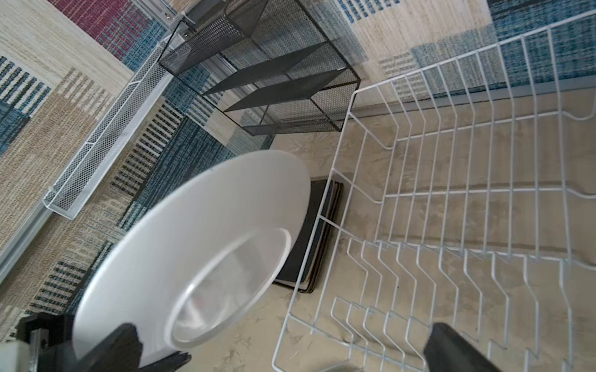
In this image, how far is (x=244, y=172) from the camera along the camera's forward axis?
175mm

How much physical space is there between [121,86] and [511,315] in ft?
2.74

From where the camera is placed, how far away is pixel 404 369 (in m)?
0.40

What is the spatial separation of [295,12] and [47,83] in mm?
541

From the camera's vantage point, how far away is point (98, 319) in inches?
6.20

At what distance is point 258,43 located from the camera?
69.9 centimetres

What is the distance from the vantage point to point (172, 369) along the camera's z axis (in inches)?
8.43

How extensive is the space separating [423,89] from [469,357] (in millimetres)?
606

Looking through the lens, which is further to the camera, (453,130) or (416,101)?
(416,101)

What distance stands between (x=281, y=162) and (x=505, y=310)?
33.6 centimetres

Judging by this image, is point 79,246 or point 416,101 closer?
point 416,101

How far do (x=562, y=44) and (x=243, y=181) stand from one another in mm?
512

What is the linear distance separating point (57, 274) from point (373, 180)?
706 millimetres

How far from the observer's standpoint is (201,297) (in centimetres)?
19.2

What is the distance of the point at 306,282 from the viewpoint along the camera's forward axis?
524 mm

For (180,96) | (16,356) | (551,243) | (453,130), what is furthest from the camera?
(180,96)

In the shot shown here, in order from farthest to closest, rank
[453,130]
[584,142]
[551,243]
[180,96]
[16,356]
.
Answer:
[180,96] > [453,130] > [584,142] > [551,243] > [16,356]

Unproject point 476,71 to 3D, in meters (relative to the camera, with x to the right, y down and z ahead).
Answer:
(0.305, -0.186, 0.517)

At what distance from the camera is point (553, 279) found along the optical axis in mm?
350

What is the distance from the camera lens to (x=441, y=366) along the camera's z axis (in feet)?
0.30

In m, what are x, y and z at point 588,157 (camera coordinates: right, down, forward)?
(0.358, -0.034, 0.383)

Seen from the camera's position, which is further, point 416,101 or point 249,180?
point 416,101

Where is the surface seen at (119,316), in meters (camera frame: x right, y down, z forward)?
(-0.099, 0.067, 0.162)
